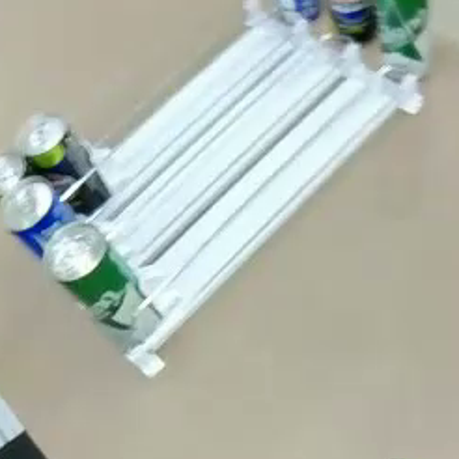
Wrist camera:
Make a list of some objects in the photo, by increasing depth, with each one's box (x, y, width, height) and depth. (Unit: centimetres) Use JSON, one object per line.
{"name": "green soda can", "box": [43, 222, 116, 121], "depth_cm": 50.8}
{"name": "black soda can", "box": [17, 114, 93, 101], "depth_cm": 59.7}

